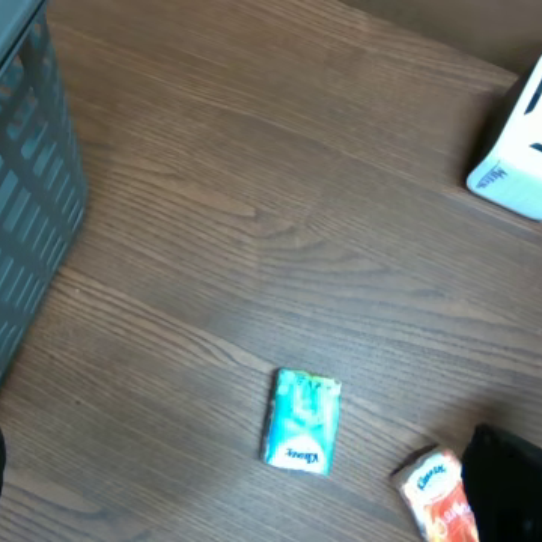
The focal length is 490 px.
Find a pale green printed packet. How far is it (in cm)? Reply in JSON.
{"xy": [306, 411], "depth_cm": 38.6}
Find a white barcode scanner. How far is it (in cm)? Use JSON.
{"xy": [536, 173], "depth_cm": 41.1}
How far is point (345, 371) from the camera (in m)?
0.42
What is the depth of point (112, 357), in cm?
41.7
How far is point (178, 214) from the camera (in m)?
0.45
